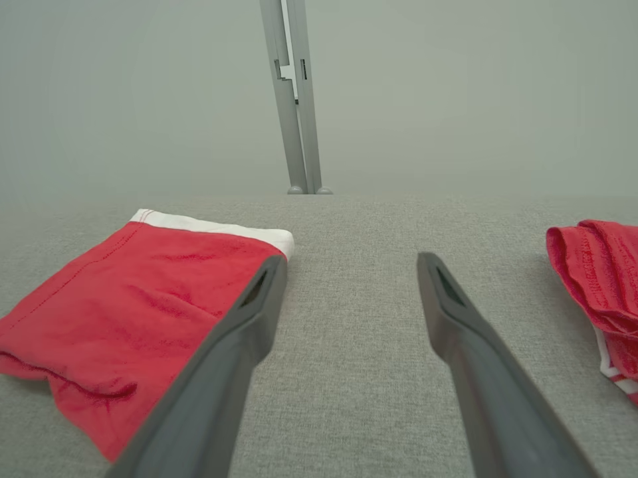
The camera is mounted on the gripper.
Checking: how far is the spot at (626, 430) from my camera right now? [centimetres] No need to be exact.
16 cm.

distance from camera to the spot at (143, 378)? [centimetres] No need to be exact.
I'd estimate 18 cm.

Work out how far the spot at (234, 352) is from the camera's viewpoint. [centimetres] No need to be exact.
Around 7 cm.

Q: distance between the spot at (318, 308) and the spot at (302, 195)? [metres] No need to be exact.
Just about 0.22 m.

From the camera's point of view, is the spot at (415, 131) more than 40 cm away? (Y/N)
Y.

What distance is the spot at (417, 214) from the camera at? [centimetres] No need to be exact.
The depth is 36 cm.

